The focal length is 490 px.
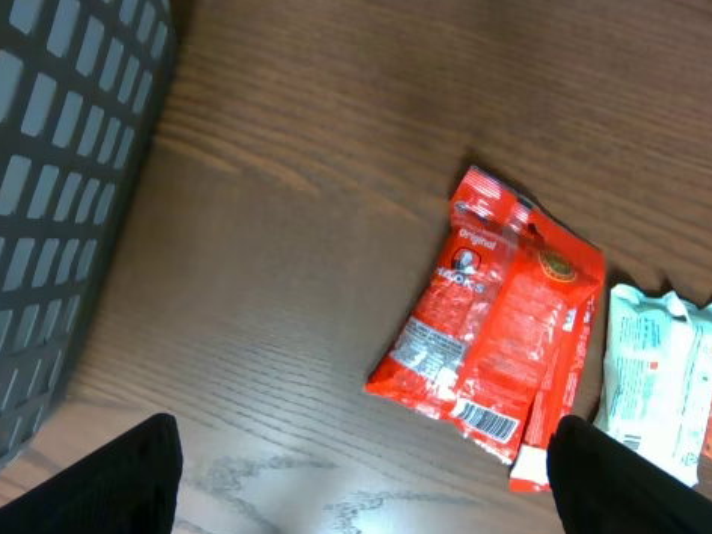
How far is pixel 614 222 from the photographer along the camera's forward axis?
1.116 ft

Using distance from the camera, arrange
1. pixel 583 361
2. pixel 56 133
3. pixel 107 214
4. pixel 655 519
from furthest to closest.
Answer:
pixel 583 361, pixel 107 214, pixel 56 133, pixel 655 519

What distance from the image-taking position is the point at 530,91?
0.342 meters

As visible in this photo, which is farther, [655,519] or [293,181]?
[293,181]

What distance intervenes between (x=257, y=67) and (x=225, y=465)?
284 mm

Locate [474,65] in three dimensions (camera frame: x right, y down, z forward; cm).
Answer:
(8.3, -14.2, 34.3)

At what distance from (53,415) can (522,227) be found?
0.354m

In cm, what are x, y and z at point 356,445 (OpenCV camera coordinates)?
(0.1, 12.6, 34.6)

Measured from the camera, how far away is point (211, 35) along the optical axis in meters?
0.349

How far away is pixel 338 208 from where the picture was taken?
13.62 inches

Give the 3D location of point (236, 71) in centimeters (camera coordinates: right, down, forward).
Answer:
(-8.5, -13.9, 34.8)

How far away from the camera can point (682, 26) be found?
339 mm

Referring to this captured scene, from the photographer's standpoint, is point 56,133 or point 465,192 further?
point 465,192

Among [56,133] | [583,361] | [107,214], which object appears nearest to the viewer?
[56,133]

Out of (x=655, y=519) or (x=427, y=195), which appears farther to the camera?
(x=427, y=195)

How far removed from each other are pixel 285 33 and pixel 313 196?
0.118m

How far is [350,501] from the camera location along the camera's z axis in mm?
346

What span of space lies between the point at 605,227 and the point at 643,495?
31.3 centimetres

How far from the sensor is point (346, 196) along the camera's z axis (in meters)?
0.346

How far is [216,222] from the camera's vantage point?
348 millimetres

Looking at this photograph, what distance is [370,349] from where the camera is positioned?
345 millimetres

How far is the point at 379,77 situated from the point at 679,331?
263 mm

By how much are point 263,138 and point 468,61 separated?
0.507 ft
